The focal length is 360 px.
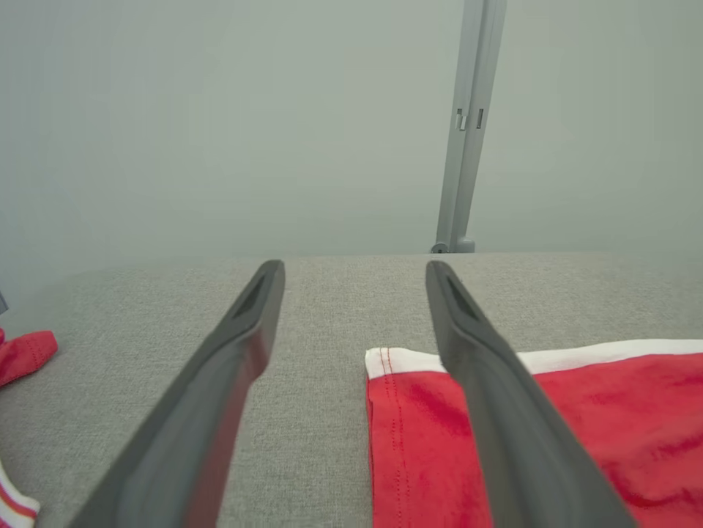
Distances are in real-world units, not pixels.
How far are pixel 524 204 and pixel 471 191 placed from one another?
11.9 cm

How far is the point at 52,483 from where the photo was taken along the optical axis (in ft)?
0.62

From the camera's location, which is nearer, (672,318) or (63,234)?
(672,318)

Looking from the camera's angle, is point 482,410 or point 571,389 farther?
point 571,389

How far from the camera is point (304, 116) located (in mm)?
613

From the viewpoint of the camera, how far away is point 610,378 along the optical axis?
0.22m

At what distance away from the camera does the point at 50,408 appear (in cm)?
23.2

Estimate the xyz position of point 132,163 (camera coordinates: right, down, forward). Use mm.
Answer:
(-396, -182, 630)

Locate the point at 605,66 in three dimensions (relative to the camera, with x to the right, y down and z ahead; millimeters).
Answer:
(442, -344, 608)

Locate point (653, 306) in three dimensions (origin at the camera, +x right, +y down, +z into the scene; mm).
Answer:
(283, 40, 336)

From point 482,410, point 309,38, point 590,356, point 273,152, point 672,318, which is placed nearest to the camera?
point 482,410

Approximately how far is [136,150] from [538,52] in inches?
28.27

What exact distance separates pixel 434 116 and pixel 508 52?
0.515 ft

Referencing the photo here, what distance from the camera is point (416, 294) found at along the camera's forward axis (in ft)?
1.15

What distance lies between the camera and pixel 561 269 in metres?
0.41

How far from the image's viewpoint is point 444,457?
199 mm

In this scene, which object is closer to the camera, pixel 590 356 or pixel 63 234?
pixel 590 356

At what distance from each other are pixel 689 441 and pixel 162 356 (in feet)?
1.08

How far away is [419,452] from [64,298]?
372 mm

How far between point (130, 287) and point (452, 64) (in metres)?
0.58

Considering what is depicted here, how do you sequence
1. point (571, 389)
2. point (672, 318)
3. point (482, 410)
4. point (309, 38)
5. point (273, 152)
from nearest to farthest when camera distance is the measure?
point (482, 410)
point (571, 389)
point (672, 318)
point (309, 38)
point (273, 152)

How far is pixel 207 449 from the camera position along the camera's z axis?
61 mm

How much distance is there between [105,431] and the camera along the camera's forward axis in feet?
0.71
